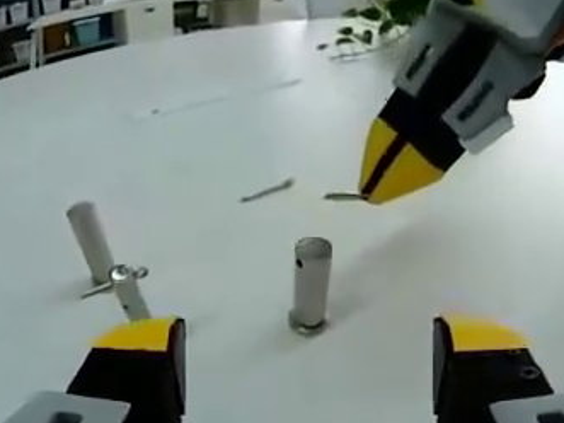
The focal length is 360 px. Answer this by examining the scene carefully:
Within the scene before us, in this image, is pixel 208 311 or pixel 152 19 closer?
pixel 208 311

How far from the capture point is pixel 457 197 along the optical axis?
1.079ft

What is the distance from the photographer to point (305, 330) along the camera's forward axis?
217 millimetres

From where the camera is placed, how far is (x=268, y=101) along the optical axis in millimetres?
523

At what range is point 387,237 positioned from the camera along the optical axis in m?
0.285

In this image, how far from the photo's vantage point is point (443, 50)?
17.4 centimetres

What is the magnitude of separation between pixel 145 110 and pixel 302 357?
43.3cm

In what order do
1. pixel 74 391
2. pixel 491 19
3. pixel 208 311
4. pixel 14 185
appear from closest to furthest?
pixel 74 391, pixel 491 19, pixel 208 311, pixel 14 185

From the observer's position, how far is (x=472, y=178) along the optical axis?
0.356 m

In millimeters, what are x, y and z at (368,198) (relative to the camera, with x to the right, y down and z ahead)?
(53, -7, 214)

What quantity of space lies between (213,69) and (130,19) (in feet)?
7.383

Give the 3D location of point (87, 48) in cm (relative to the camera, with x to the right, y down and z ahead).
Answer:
(-242.5, -190.0, 362.4)

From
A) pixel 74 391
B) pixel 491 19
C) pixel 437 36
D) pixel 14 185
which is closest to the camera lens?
pixel 74 391

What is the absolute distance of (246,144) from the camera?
41.2 centimetres

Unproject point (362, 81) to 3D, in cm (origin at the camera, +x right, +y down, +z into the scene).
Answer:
(14.6, -23.6, 61.5)

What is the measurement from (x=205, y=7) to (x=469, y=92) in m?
4.138

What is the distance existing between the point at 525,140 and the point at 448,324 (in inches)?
18.62

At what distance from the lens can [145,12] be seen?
2.313m

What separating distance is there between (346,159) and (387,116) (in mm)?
184

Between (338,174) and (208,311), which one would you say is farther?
(338,174)

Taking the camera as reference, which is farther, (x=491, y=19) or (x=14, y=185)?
(x=14, y=185)

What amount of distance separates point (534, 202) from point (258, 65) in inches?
22.53

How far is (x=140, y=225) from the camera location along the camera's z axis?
0.293 meters
